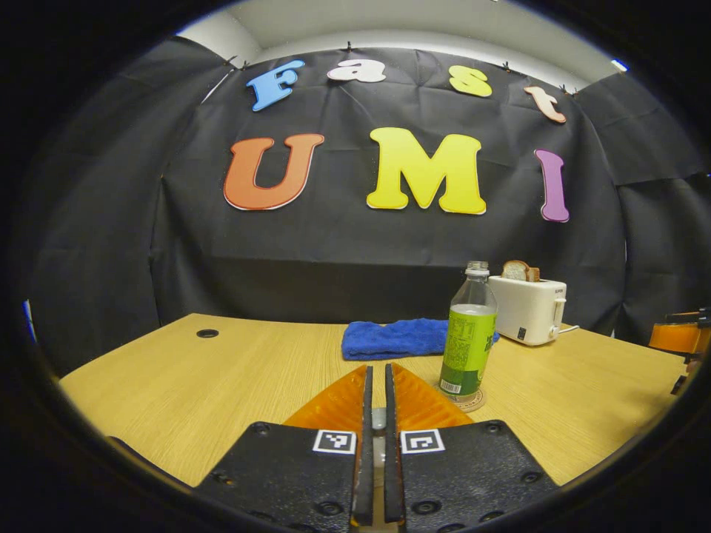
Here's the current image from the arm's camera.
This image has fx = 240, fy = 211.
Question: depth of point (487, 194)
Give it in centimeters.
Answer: around 59.6 cm

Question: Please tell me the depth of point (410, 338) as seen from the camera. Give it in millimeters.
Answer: around 442 mm

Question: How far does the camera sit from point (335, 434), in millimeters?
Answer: around 65 mm

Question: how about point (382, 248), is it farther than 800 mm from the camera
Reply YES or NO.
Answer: NO

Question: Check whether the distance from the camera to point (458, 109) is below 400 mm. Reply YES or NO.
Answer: NO

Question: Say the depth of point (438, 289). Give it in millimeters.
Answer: around 608 mm

